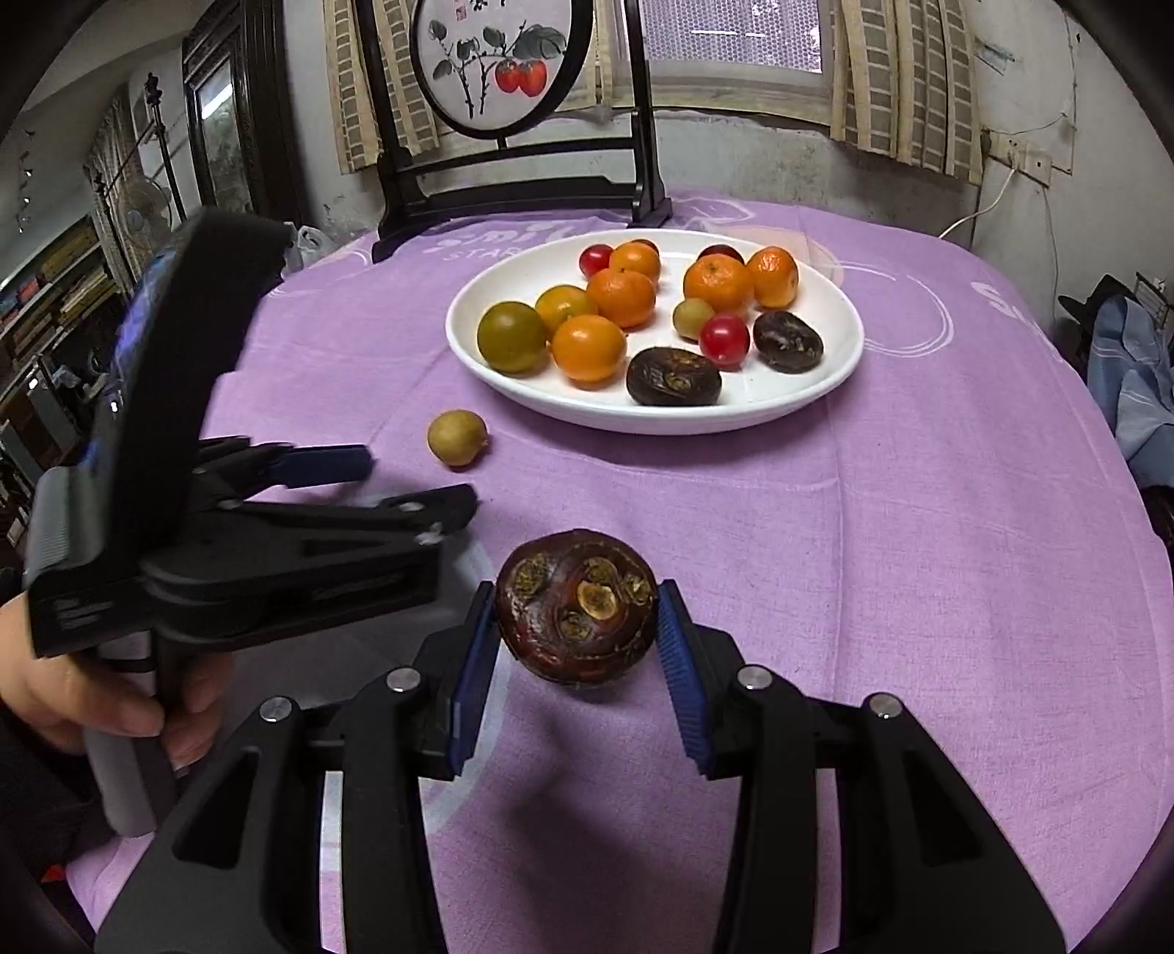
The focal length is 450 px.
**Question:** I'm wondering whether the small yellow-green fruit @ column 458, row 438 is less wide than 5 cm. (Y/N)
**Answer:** Y

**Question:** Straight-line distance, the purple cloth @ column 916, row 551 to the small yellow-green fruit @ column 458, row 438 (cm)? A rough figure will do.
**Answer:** 21 cm

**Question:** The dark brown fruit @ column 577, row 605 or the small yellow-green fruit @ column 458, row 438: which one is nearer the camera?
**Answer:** The dark brown fruit

